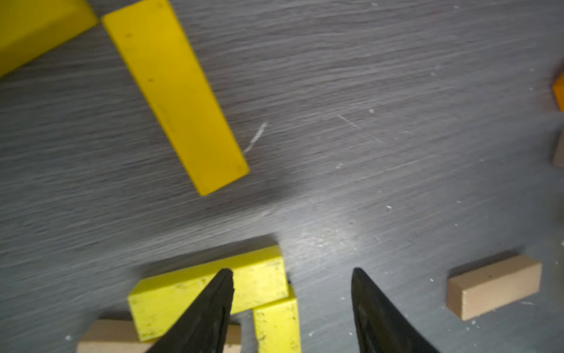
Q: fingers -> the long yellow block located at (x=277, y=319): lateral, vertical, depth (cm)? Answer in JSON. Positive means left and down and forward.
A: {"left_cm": 0.6, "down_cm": 5.0, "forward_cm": 1.1}
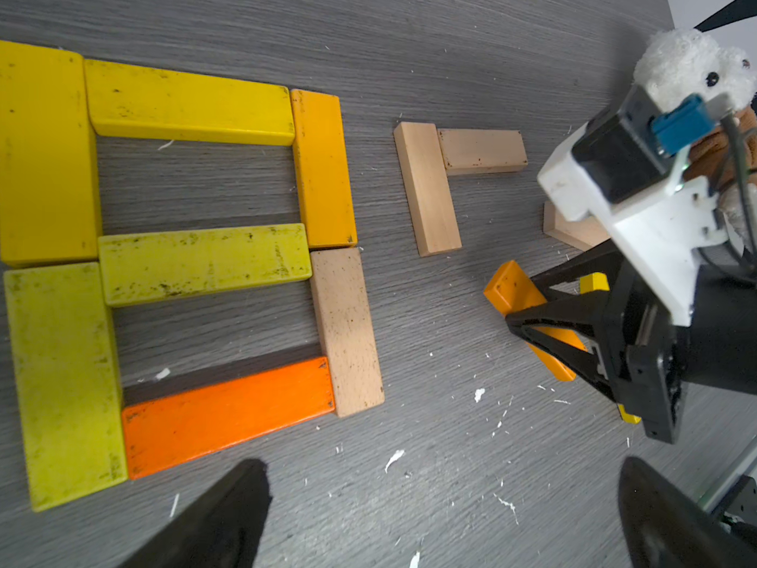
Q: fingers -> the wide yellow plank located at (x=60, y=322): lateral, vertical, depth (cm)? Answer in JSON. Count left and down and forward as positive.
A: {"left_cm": 15.5, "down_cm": -0.4, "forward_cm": 6.4}
